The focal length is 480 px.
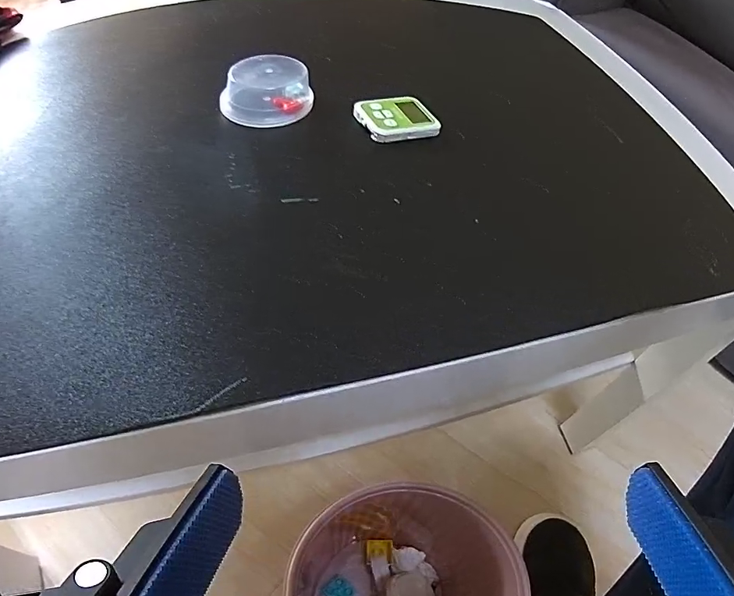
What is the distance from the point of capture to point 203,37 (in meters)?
0.349

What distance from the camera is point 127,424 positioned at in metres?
0.158

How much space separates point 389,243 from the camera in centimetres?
22.7

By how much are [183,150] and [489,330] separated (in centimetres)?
19.4

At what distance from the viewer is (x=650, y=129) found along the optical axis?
376 mm

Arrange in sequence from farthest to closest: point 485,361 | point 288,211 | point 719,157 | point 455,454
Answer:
point 455,454 → point 719,157 → point 288,211 → point 485,361

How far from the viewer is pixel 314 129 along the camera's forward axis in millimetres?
277

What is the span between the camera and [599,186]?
0.291 metres

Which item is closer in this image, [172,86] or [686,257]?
[686,257]

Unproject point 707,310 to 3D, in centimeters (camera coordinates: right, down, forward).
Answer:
(21.7, 0.4, 25.2)

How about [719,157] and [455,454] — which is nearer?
[719,157]

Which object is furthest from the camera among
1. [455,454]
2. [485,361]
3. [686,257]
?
[455,454]

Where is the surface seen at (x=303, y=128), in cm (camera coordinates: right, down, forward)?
(-4.1, -10.2, 27.7)

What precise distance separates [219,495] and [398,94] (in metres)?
0.295

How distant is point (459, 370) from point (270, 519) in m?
0.455

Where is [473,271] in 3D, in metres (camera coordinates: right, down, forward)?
(0.051, -0.013, 0.225)

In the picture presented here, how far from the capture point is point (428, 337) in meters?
0.198

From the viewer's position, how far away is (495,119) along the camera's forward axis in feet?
1.045

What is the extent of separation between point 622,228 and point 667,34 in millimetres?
883

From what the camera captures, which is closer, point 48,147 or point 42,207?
point 42,207

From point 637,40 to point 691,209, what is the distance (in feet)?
1.766

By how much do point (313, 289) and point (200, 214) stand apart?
73 millimetres

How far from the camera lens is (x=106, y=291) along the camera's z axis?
0.190m
